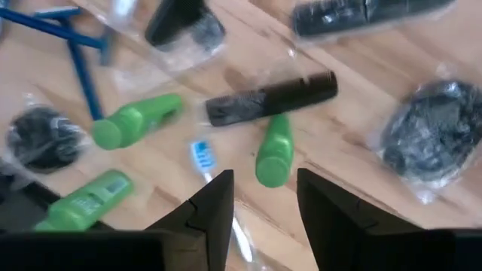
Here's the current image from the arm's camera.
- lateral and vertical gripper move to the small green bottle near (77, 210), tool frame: 0.164 m left, 0.086 m down
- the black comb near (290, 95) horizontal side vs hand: right
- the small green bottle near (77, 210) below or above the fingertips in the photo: below
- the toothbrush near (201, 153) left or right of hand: left
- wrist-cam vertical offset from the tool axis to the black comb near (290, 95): 0.010 m up
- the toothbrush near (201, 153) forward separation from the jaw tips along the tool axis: 0.137 m
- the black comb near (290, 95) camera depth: 0.232 m
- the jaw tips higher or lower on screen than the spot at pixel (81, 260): higher
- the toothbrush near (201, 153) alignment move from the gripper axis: 0.057 m left, 0.052 m down
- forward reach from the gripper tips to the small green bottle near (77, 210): 0.086 m
